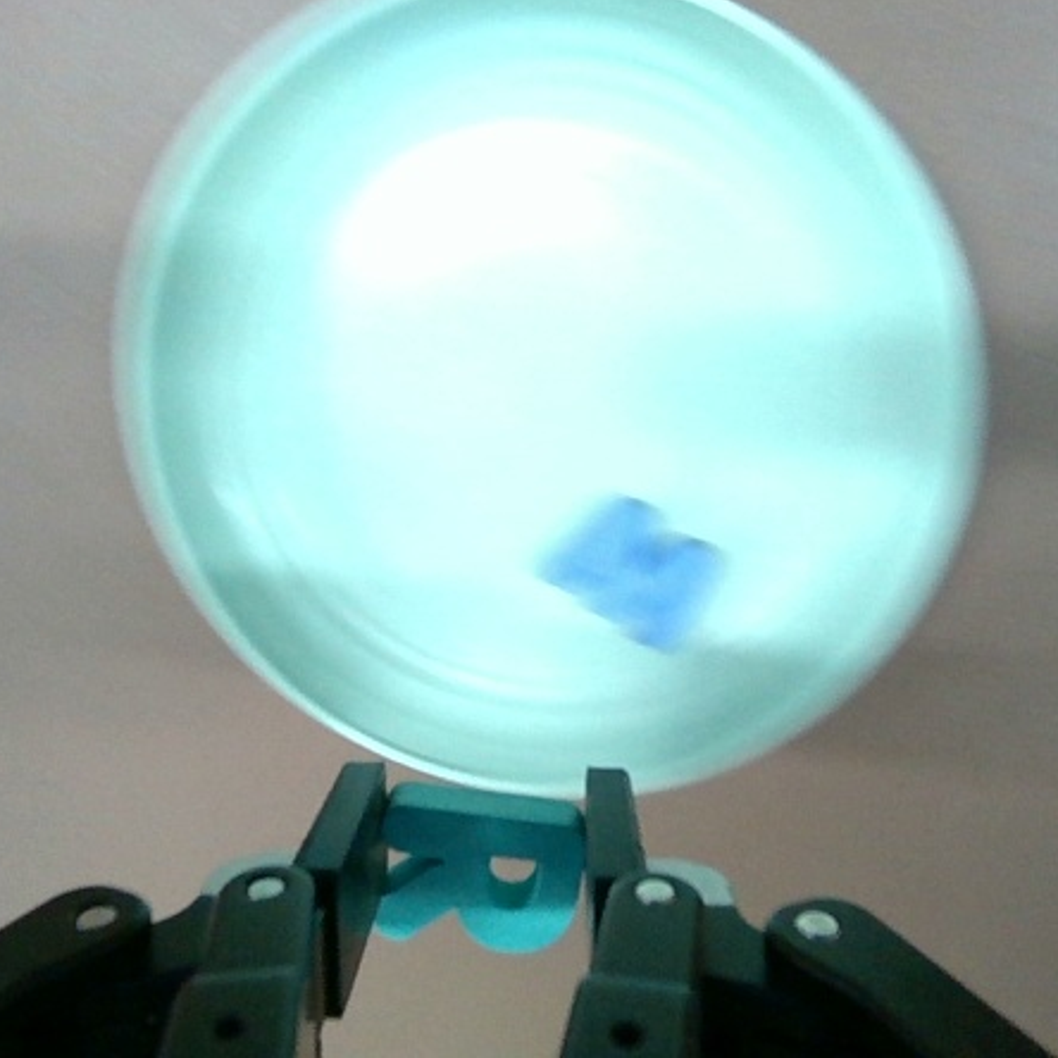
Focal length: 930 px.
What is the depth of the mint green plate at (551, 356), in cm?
22.8
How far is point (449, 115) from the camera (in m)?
0.22
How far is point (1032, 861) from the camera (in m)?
0.26
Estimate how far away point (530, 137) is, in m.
0.22
